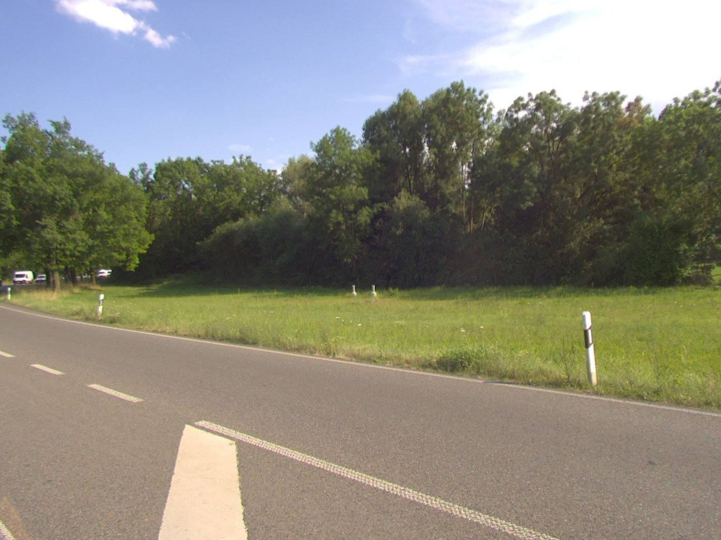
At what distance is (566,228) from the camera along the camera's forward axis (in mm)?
38914

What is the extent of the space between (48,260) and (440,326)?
4541 cm

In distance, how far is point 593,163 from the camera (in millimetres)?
37671

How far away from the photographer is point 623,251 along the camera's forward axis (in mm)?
35227

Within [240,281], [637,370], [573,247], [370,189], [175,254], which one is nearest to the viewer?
[637,370]

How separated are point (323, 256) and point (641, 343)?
43514 mm

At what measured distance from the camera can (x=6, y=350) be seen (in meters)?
11.5

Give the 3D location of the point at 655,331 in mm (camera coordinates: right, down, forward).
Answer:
(8198, 1655, 13877)

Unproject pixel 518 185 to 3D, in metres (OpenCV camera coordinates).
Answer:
(12.46, -6.48, 40.19)

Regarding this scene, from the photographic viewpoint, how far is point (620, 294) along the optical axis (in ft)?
98.4

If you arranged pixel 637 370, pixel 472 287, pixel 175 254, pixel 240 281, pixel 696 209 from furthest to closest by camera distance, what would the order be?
pixel 175 254 → pixel 240 281 → pixel 472 287 → pixel 696 209 → pixel 637 370

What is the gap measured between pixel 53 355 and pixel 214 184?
7050cm

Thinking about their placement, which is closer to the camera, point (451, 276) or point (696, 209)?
point (696, 209)

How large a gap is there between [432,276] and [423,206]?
6866 mm

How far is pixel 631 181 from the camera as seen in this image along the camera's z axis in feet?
145

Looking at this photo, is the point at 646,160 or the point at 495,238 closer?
the point at 646,160

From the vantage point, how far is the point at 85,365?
9.24 metres

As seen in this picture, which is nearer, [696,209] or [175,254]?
[696,209]

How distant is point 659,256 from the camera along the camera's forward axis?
111 ft

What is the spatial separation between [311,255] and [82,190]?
21569 mm

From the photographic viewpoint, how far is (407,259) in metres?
46.4

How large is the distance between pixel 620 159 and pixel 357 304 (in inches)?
938

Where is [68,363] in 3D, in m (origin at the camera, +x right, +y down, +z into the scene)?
(-5.28, 1.64, 9.68)
